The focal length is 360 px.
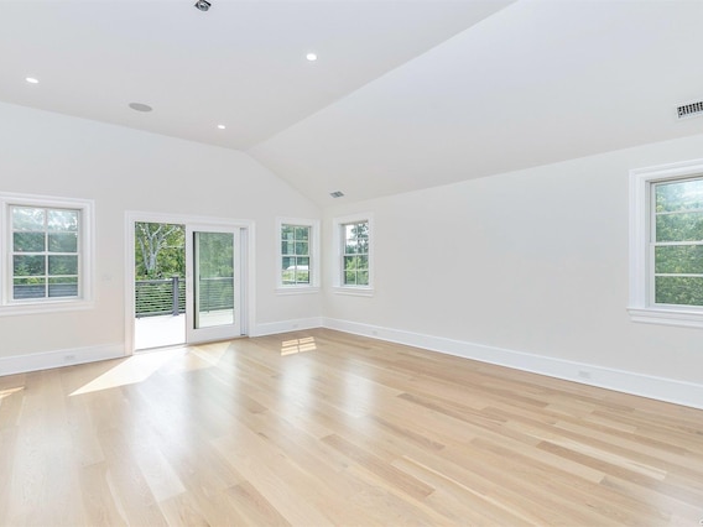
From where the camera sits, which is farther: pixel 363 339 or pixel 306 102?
pixel 363 339

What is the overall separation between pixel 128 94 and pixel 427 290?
181 inches

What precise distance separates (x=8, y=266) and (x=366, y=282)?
5.04m

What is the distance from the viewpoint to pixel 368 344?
5855 millimetres

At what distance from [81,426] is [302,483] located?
2057 millimetres

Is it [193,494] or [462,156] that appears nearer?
[193,494]

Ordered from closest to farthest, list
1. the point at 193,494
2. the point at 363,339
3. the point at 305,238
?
the point at 193,494, the point at 363,339, the point at 305,238

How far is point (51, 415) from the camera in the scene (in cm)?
318

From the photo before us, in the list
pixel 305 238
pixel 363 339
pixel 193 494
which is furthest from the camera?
pixel 305 238

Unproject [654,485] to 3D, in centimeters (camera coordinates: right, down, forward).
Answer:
(181, 133, 219)

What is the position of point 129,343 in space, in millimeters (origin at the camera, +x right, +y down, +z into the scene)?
(-3189, 1145, 5181)

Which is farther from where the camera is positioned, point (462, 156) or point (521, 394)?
point (462, 156)

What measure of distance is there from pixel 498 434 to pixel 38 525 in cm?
291

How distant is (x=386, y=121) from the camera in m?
4.47

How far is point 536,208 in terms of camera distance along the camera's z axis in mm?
4403

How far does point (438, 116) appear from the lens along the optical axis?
13.5 ft

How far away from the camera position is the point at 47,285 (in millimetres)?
4688

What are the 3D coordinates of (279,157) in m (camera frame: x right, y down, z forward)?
(-1.23, -1.79, 6.14)

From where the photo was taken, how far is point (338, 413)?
3224 millimetres

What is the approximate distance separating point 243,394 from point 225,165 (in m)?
4.01

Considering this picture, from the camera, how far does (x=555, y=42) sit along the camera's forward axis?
9.57 feet

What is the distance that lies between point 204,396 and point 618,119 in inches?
189

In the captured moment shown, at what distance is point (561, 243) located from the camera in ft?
13.8
